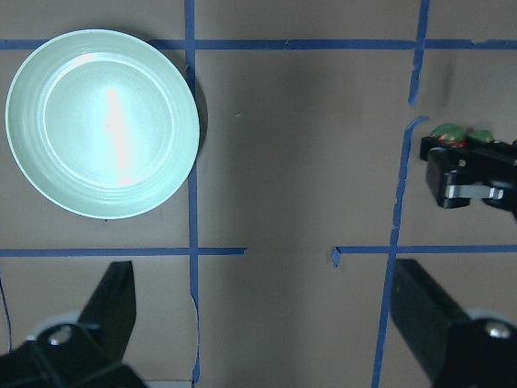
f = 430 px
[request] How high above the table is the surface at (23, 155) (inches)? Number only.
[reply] 0.9
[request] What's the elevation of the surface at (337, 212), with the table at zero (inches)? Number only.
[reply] 0.0
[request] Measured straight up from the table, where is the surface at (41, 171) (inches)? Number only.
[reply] 0.8
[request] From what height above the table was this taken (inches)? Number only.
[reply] 18.1
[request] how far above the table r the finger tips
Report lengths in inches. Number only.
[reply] 12.6
